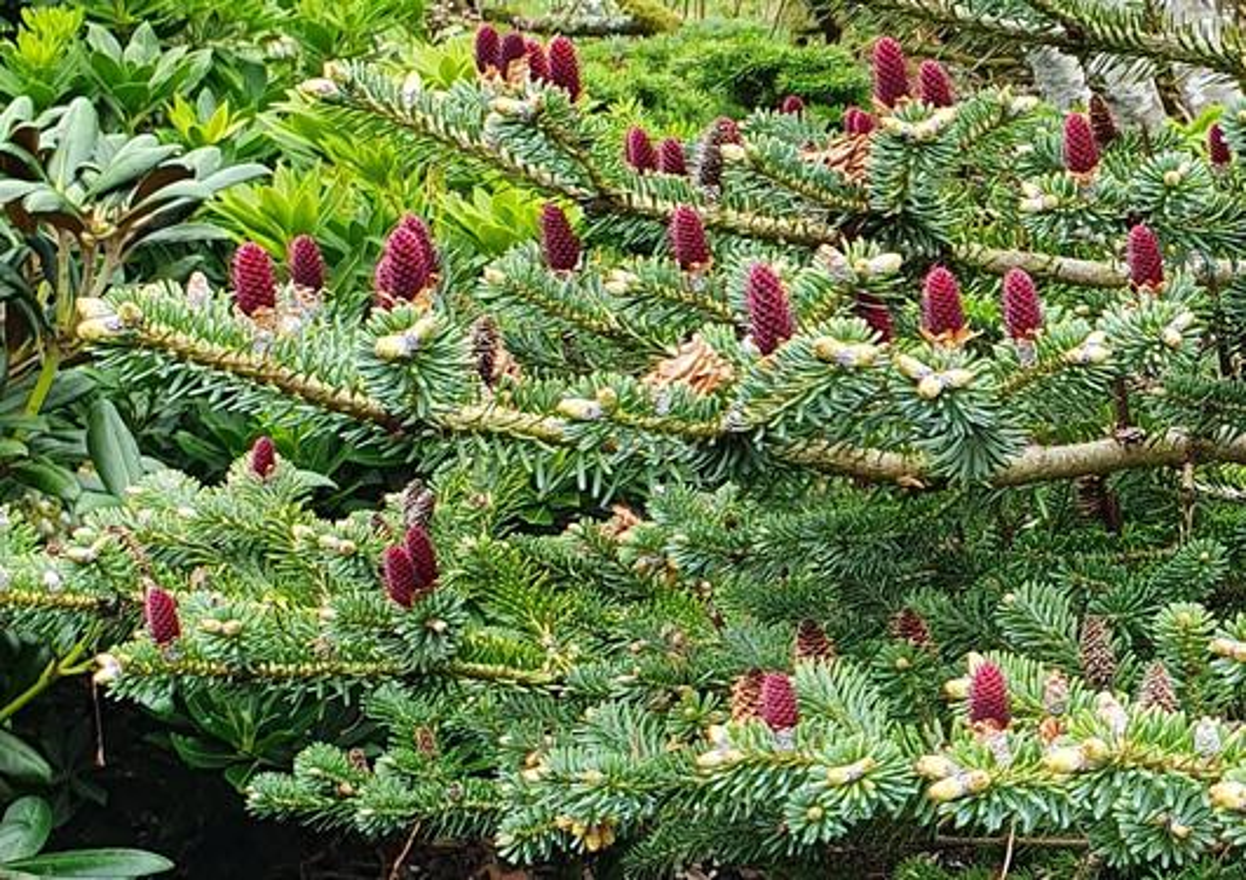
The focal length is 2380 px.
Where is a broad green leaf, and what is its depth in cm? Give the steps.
Position in the image: (113, 447)
Edges: (97, 400), (123, 496)
Apparent span = √((123 - 97)² + (496 - 400)²) = 99 px
True span ≈ 7.6 cm
Distance from the camera = focal length × true span / apparent span = 2380 × 7.6 / 99 = 182.7 cm
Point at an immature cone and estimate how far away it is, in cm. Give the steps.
Position in the image: (768, 308)
Edges: (761, 264), (773, 350)
Apparent span = √((773 - 761)² + (350 - 264)²) = 87 px
True span ≈ 4.3 cm
Distance from the camera = focal length × true span / apparent span = 2380 × 4.3 / 87 = 117.6 cm
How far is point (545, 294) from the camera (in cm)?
136.8
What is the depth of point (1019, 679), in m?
1.191
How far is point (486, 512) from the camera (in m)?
1.631
